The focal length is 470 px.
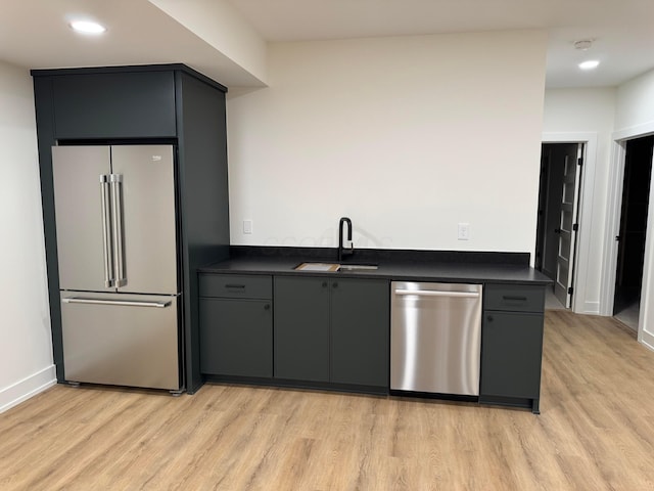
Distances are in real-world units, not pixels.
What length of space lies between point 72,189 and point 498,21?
3.00m

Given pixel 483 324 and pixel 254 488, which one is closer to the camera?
pixel 254 488

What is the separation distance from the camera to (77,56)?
9.25 ft

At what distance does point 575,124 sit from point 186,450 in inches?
187

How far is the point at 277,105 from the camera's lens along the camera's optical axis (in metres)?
3.64

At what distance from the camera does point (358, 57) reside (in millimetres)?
3477

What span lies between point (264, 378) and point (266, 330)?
1.18 feet

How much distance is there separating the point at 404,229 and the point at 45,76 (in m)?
2.66

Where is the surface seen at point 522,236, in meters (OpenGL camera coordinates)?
(1.41, 0.06, -3.41)

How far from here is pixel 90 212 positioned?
123 inches

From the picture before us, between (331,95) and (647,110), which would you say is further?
(647,110)

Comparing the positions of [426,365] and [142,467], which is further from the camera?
[426,365]

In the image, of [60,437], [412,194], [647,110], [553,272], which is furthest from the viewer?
[553,272]

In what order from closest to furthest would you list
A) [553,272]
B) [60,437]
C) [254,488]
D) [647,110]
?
1. [254,488]
2. [60,437]
3. [647,110]
4. [553,272]

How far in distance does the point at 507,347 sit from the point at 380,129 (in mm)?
1748

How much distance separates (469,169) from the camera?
3.43 m

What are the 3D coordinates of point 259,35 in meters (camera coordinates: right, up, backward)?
(-0.48, 1.48, -3.34)

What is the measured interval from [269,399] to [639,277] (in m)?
6.19

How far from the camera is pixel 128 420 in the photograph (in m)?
2.87

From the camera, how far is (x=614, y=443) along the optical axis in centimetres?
262

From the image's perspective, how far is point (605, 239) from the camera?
5.01 metres

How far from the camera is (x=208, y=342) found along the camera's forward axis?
10.9ft

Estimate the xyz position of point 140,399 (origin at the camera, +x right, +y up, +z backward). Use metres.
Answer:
(-1.24, -1.03, -3.16)
